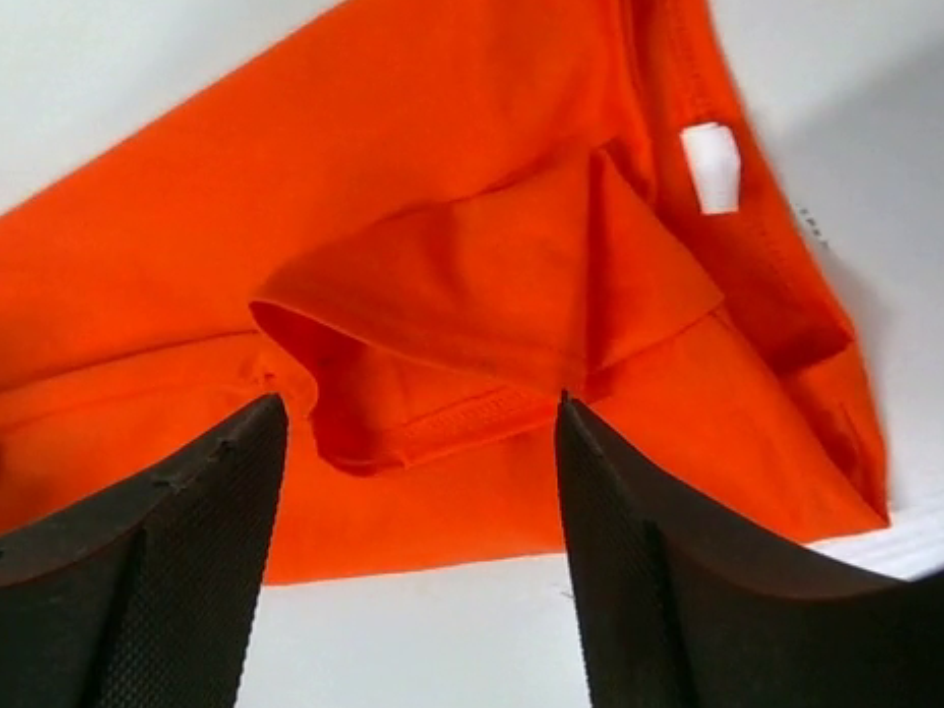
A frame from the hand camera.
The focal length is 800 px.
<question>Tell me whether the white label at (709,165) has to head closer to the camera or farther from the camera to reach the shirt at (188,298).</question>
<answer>farther</answer>
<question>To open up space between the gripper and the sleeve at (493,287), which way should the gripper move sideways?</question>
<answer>left</answer>
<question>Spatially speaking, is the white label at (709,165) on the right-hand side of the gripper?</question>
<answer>yes</answer>
